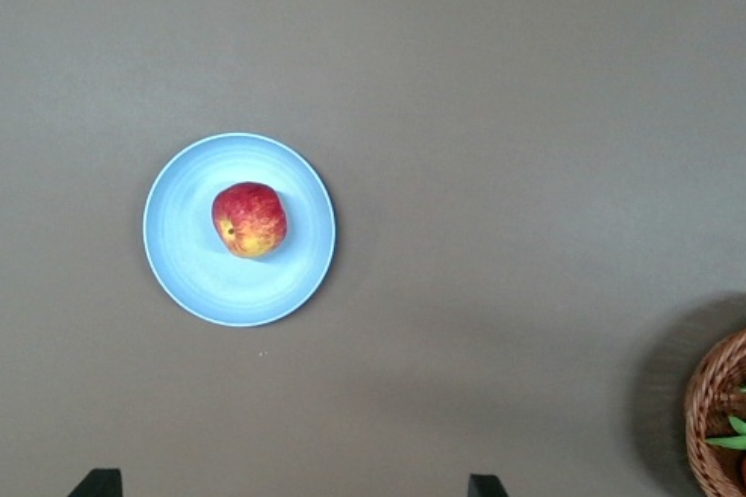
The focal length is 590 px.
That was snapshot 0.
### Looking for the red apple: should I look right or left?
left

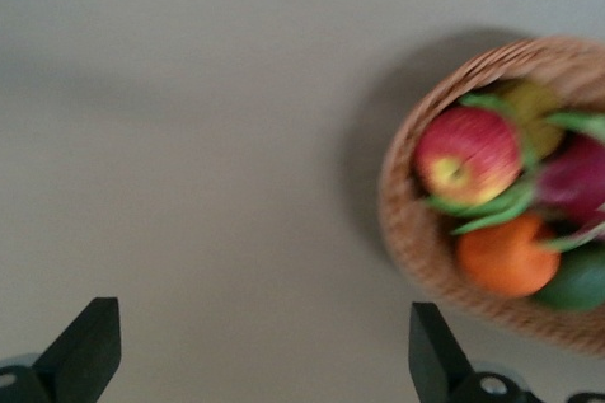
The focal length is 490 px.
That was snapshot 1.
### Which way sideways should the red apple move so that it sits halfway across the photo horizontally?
left

